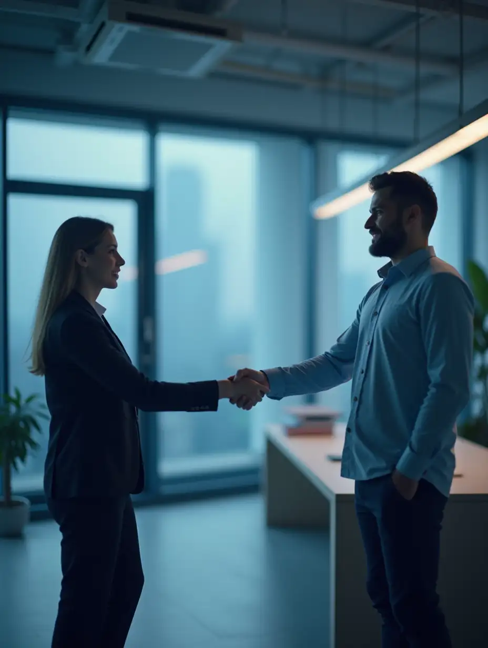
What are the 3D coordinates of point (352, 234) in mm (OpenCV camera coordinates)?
(900, -747, 5766)

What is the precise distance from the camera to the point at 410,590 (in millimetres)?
1816

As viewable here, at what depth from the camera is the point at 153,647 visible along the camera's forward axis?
2.70m

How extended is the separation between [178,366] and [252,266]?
98 cm

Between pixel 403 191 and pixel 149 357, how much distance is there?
10.6 feet

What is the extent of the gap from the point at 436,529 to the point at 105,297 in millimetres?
3394

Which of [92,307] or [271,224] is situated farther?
[271,224]

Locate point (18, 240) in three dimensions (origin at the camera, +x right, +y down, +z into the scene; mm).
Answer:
(-1494, -555, 4578)

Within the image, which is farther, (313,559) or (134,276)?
(134,276)

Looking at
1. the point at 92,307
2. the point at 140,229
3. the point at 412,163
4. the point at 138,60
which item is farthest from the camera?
the point at 140,229

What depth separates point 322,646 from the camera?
8.88 ft

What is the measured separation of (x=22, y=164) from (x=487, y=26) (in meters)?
3.06

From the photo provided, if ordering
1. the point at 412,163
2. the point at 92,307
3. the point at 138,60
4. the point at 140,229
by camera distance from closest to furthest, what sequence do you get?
the point at 92,307, the point at 412,163, the point at 138,60, the point at 140,229

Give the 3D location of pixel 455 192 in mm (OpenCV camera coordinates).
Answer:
(1905, -1185, 6227)

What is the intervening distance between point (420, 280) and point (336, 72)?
12.0 ft

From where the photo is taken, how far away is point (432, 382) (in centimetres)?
180

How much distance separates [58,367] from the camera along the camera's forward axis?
6.27 feet

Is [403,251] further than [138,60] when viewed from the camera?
No

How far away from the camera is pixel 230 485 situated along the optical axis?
5.25 m

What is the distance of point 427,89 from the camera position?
17.6 ft

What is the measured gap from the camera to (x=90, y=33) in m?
3.68

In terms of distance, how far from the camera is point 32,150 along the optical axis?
15.0 ft

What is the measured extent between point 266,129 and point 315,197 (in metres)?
0.67
